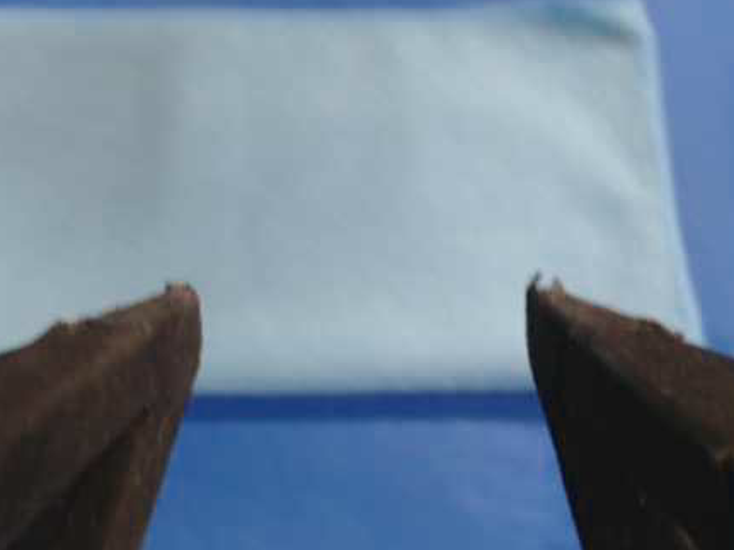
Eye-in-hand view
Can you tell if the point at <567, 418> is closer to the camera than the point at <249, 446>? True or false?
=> true
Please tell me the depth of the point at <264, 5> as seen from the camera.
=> 381 mm
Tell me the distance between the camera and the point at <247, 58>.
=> 369 mm
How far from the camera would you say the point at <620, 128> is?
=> 357 mm
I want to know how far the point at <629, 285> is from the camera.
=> 333 mm
